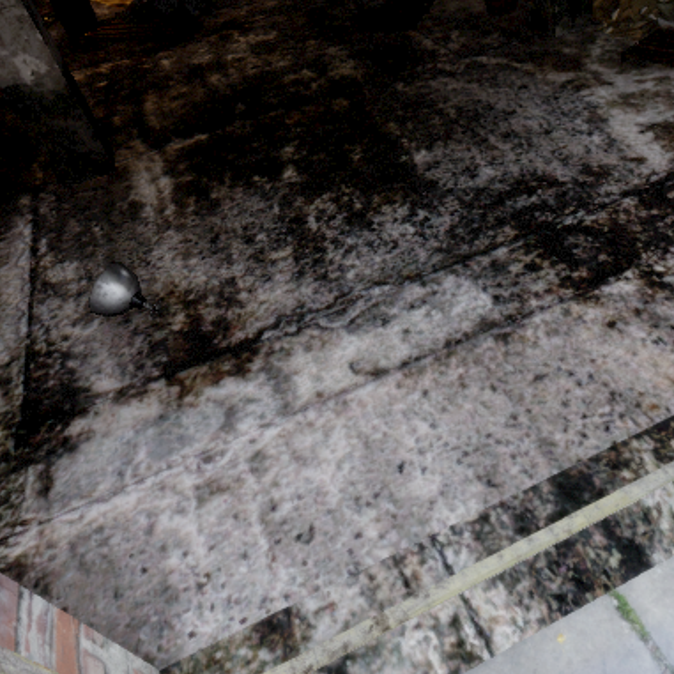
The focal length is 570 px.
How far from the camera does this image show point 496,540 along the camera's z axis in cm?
268

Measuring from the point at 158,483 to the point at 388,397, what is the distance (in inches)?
55.0

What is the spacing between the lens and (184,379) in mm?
3955

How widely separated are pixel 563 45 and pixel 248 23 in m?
5.22

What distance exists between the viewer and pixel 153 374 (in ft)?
13.3

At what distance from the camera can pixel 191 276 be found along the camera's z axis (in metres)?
4.76

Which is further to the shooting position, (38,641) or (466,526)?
(466,526)

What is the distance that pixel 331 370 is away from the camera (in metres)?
3.70

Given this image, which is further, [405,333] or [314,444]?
[405,333]

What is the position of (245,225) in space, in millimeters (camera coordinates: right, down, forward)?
(-762, -985, 5144)

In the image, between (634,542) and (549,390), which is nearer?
(634,542)

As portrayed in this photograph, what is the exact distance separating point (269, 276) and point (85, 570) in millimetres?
2315

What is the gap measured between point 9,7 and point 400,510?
212 inches

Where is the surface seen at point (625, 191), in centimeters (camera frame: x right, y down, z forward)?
(238, -119, 433)

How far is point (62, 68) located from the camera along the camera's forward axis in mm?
5857

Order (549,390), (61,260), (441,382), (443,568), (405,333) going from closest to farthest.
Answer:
1. (443,568)
2. (549,390)
3. (441,382)
4. (405,333)
5. (61,260)

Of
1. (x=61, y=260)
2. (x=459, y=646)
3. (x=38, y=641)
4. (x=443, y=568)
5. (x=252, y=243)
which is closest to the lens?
(x=38, y=641)

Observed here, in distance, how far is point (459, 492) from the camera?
2.90 metres

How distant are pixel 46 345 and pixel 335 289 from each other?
85.2 inches

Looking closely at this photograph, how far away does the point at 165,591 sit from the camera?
2.94 m

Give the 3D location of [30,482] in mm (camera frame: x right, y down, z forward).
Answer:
(-1757, 852, 3643)

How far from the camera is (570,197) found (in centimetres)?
443

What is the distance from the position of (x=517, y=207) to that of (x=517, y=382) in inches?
72.7
